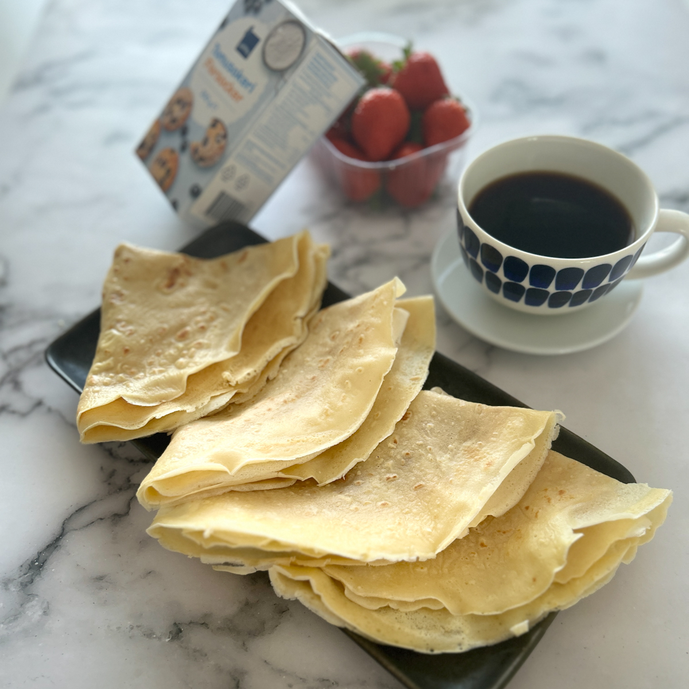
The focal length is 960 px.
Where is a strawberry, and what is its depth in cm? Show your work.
Position in the image: (379, 123)
Opposite edges: (372, 159), (387, 88)
Size in the image = √((387 - 372)² + (159 - 88)²) = 73 px
True size ≈ 4.6 cm
Distance = focal length · true size / size in the image = 960 · 4.6 / 73 = 60.5 cm
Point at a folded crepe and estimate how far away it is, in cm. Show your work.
Position in the image: (371, 493)
Opposite edges: (165, 545), (553, 433)
Size in the image = √((553 - 165)² + (545 - 433)²) = 404 px
True size ≈ 19.4 cm
Distance = focal length · true size / size in the image = 960 · 19.4 / 404 = 46.1 cm
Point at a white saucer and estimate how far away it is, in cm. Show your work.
Position in the image: (526, 324)
Opposite edges: (437, 289), (619, 331)
Size in the image = √((619 - 437)² + (331 - 289)²) = 187 px
True size ≈ 10.9 cm
Distance = focal length · true size / size in the image = 960 · 10.9 / 187 = 56.0 cm
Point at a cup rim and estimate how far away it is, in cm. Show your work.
Position in the image: (556, 258)
Opposite edges: (457, 189), (658, 211)
Size in the image = √((658 - 457)² + (211 - 189)²) = 202 px
True size ≈ 10.8 cm
Distance = focal length · true size / size in the image = 960 · 10.8 / 202 = 51.3 cm
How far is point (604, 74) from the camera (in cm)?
73.5
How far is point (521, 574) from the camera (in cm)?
44.2
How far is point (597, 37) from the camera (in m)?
0.764
